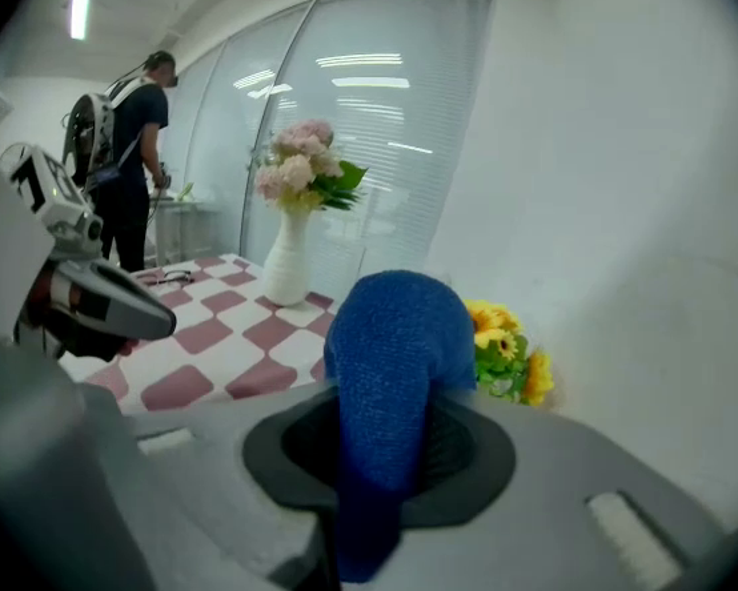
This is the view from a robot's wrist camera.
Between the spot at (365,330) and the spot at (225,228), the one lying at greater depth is the spot at (225,228).
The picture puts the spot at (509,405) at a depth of 6.5 cm.
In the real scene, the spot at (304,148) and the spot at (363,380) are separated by 27.3 cm, point to point.
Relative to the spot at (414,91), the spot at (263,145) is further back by 31.6 cm.
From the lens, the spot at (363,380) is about 7.8 cm away.
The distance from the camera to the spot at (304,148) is 21.5 cm.
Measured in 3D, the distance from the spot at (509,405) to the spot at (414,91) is 102.8 cm.
